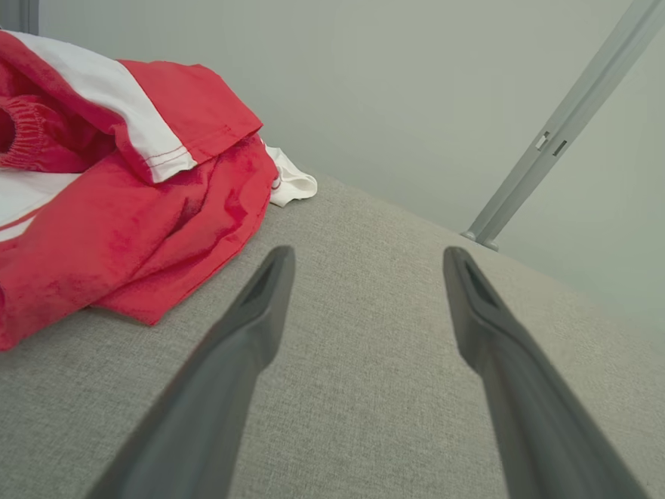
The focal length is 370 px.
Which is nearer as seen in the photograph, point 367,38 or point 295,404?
point 295,404

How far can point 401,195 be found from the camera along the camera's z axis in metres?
0.812

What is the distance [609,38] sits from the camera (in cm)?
58.6

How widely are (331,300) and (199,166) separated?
0.146m

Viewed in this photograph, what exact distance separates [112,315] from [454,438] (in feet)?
0.736

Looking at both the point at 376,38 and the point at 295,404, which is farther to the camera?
the point at 376,38

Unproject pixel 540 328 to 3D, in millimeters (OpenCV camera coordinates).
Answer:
(213, 82, 366)

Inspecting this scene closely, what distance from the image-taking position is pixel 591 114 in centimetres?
66.4

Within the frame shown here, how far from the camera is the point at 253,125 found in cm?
35.0

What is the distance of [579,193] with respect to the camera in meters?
0.757

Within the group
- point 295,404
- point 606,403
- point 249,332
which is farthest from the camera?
point 606,403

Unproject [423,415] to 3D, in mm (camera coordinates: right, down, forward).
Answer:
(60, 109, 242)

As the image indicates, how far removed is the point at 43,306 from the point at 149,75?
0.628 ft

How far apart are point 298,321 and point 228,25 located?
63.3 cm

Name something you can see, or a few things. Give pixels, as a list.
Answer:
- garment (63,182)

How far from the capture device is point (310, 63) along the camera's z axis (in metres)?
0.684

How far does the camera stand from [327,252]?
33.4cm

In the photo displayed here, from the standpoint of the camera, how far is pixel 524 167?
2.424 ft
